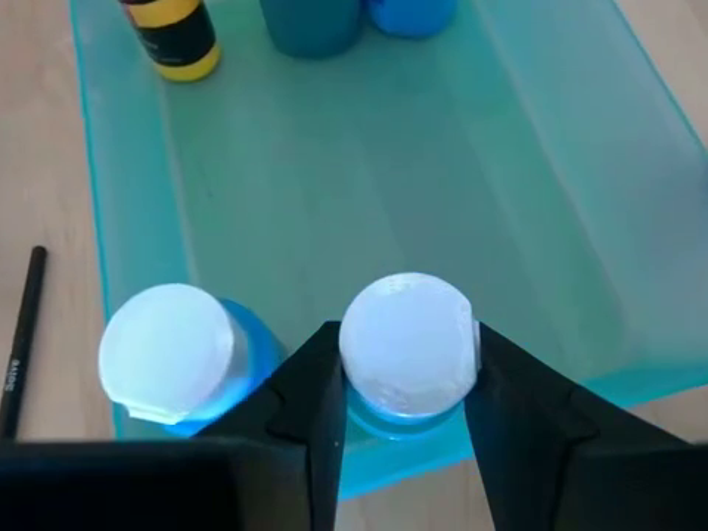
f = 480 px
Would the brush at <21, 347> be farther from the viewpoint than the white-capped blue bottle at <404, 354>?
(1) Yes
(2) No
(1) Yes
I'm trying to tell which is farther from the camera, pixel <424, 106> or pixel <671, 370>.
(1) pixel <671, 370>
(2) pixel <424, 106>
(2) pixel <424, 106>
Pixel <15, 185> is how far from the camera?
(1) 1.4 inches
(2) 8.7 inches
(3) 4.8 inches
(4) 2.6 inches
(2) 8.7 inches
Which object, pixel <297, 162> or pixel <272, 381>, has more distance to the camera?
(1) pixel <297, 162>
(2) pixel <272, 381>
(1) pixel <297, 162>
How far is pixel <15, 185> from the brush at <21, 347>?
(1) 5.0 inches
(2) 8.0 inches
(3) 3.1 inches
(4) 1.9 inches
(3) 3.1 inches
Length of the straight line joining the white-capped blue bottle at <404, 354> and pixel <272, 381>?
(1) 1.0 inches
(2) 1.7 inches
(1) 1.0 inches
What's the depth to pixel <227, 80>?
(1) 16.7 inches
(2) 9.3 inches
(2) 9.3 inches
